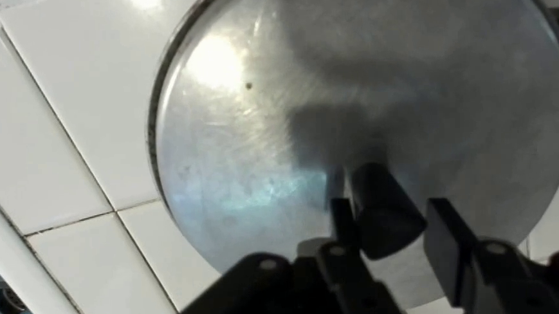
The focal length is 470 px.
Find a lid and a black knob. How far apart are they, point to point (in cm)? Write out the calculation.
Lid: at (440, 92), depth ≈ 15.5 cm
Black knob: at (385, 217), depth ≈ 14.4 cm
Offset across the image ≈ 4.5 cm
Depth offset = 15.5 - 14.4 = 1.1 cm
Distance = sqrt(offset across the image^2 + depth offset^2) = sqrt(4.5^2 + 1.1^2) = 4.6 cm
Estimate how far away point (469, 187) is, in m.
0.174
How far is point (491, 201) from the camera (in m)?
0.179
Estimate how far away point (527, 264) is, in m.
0.123
